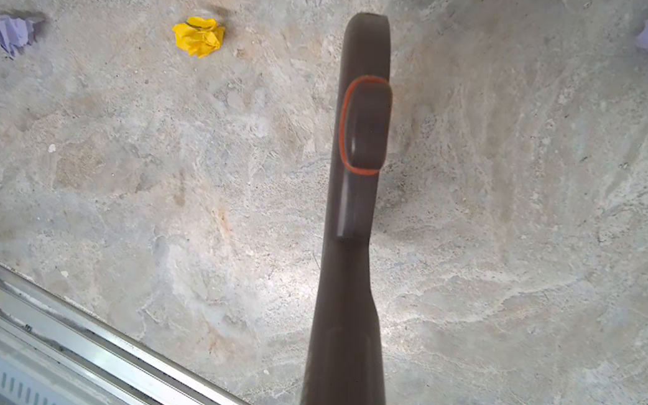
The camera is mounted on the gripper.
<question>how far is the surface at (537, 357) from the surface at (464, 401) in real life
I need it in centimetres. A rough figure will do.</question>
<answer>Roughly 6 centimetres</answer>
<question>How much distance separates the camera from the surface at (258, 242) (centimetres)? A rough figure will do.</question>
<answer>Roughly 34 centimetres</answer>
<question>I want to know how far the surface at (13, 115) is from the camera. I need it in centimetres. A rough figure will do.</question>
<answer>Roughly 39 centimetres</answer>
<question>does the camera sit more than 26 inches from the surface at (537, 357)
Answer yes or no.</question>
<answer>No</answer>
